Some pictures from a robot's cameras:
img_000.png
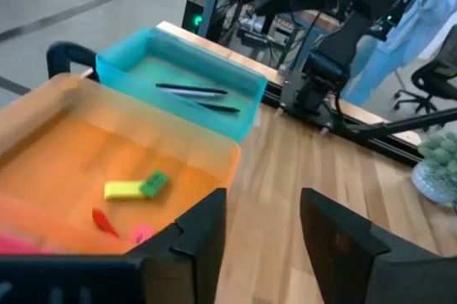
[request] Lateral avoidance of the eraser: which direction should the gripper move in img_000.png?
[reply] right
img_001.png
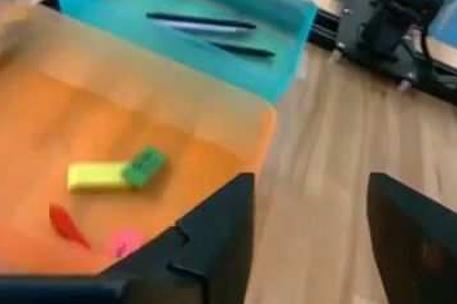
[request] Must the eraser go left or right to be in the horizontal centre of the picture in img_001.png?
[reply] right
